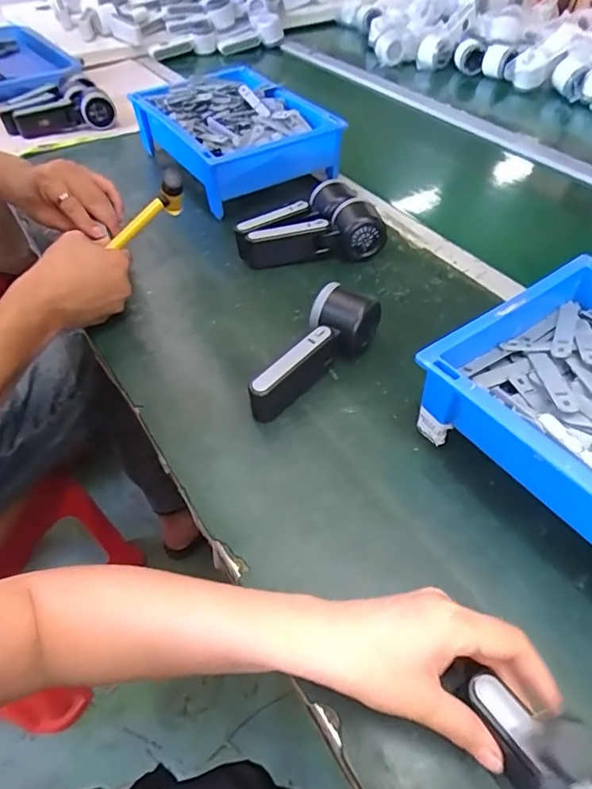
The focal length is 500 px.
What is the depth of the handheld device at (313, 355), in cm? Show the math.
Edge pixels: (361, 294), (263, 423)
True size ≈ 15.3 cm
Apparent size = √((361 - 263)² + (423 - 294)²) = 162 px
Depth = focal length × true size / apparent size = 500 × 15.3 / 162 = 47.2 cm
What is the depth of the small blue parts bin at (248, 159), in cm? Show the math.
Edge pixels: (149, 155), (318, 105)
True size ≈ 26.6 cm
Apparent size = √((318 - 149)² + (155 - 105)²) = 176 px
Depth = focal length × true size / apparent size = 500 × 26.6 / 176 = 75.6 cm
